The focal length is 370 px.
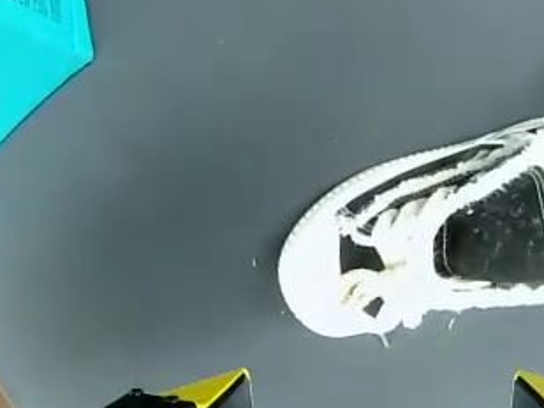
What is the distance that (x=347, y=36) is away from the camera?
0.834 ft

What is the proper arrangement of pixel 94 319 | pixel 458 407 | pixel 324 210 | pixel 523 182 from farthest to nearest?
pixel 94 319 > pixel 458 407 > pixel 324 210 > pixel 523 182

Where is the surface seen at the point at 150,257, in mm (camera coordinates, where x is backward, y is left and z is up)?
(-294, 102, -40)

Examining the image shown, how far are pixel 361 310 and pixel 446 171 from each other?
9.7 cm

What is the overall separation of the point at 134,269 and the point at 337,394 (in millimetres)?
200

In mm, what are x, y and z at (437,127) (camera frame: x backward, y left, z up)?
(-248, -117, 59)

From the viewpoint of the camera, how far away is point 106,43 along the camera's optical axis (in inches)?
11.32

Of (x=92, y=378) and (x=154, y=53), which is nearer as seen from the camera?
(x=154, y=53)

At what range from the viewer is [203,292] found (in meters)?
0.289

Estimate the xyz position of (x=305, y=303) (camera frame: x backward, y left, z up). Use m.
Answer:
(-0.242, -0.021, -0.066)

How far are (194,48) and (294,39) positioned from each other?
0.079 m

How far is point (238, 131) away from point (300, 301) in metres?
0.130

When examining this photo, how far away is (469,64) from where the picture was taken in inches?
9.44

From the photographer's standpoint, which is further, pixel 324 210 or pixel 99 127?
pixel 99 127

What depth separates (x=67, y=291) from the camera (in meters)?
0.315

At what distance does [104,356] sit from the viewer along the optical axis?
31.5cm

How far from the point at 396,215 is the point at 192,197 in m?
0.157

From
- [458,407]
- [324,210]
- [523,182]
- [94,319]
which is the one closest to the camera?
[523,182]

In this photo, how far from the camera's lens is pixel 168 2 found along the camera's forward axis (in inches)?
10.85

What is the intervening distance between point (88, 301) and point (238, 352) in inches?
5.94

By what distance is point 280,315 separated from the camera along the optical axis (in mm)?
281

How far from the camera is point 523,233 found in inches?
5.72

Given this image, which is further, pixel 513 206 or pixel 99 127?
pixel 99 127
